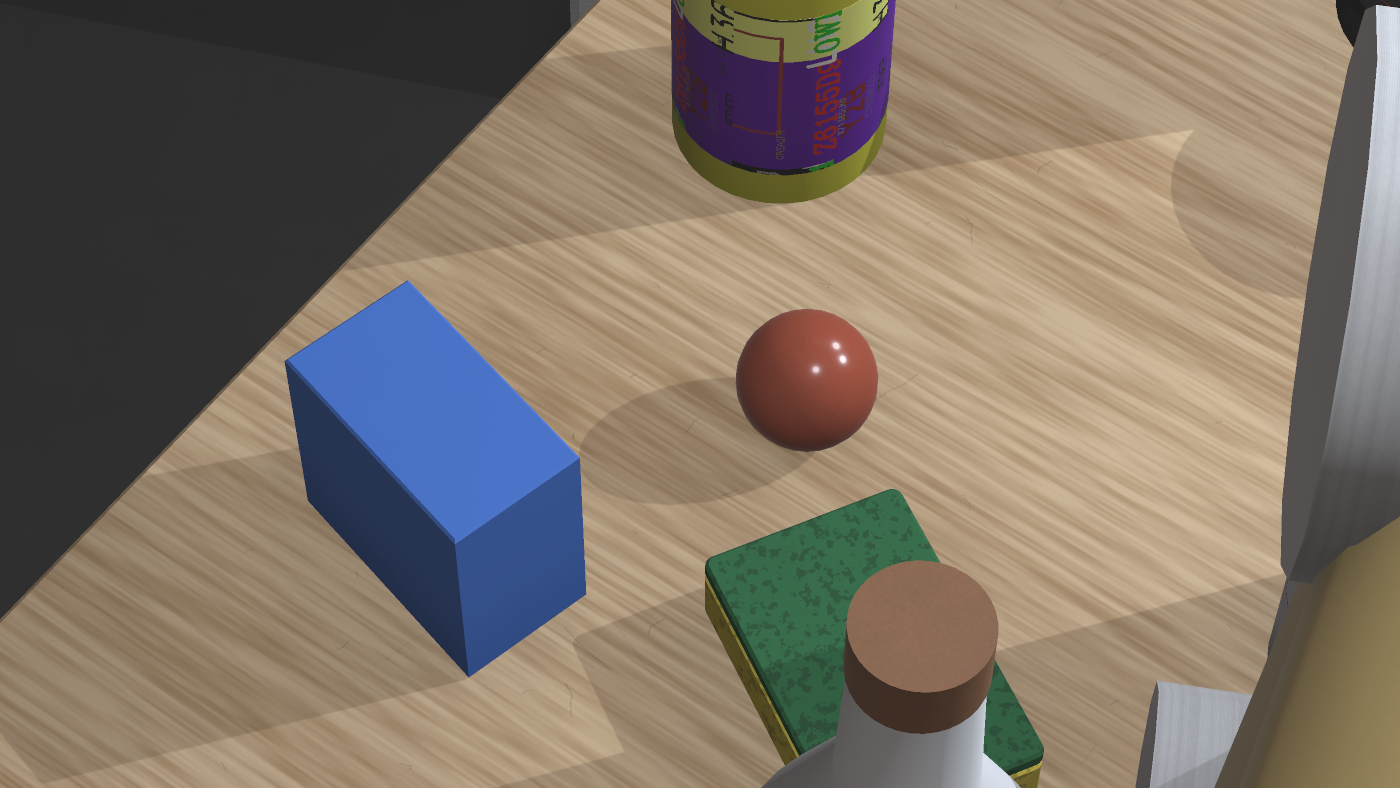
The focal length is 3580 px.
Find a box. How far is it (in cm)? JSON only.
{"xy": [439, 476], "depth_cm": 99.0}
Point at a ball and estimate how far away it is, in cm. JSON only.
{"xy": [806, 380], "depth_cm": 105.3}
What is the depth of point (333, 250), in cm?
211.8
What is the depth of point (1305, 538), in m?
0.456
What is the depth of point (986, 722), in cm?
100.3
